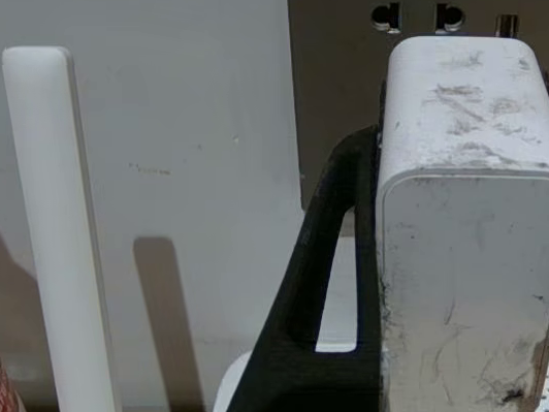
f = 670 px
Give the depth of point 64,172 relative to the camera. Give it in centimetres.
Around 15.8 cm

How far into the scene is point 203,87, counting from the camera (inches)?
Around 8.1 in

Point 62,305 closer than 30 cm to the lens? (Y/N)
Y

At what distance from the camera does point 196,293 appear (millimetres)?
Around 251 mm

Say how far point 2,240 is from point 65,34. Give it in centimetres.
Around 8.3 cm

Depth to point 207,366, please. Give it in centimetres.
Around 27.1 cm

